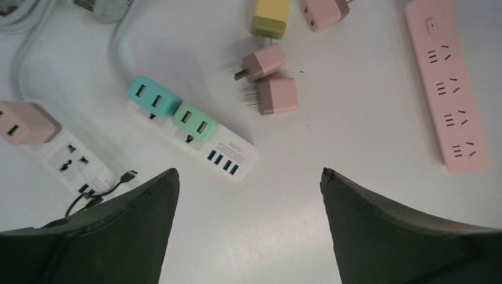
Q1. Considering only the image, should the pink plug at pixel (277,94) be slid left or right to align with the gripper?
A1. Left

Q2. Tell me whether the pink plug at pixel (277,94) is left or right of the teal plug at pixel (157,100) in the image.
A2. Right

